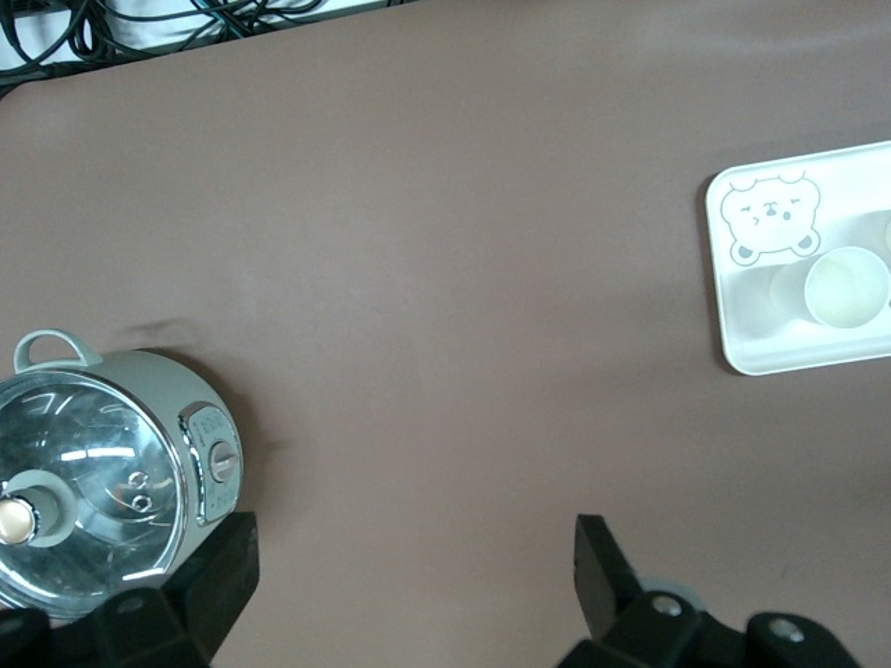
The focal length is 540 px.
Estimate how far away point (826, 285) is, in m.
0.492
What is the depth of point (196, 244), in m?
0.609
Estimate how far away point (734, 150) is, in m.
0.567
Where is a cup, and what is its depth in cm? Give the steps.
Position in the image: (849, 285)
Edge pixels: (830, 251), (830, 327)
Apparent size = 327 − 251 = 76 px
Real size ≈ 7.0 cm
Depth = focal length × real size / apparent size = 540 × 7.0 / 76 = 49.7 cm
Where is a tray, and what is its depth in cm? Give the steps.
Position in the image: (752, 336)
Edge pixels: (795, 157), (820, 366)
Apparent size = √((820 − 795)² + (366 − 157)²) = 210 px
Real size ≈ 22.2 cm
Depth = focal length × real size / apparent size = 540 × 22.2 / 210 = 57.1 cm
